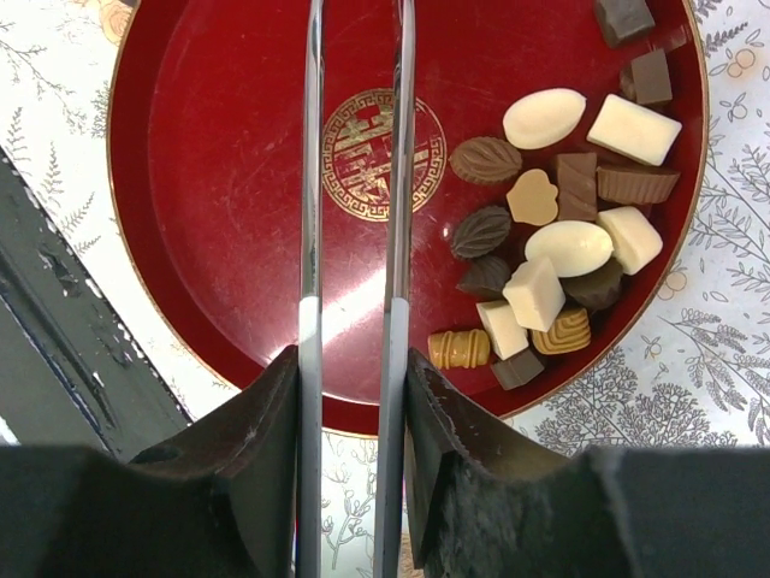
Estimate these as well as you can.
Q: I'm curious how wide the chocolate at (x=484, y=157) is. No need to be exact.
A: 1 in.
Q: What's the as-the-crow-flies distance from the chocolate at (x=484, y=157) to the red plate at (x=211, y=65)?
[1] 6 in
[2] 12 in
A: [1] 6 in
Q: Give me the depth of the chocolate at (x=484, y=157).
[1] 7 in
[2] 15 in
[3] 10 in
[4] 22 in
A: [3] 10 in
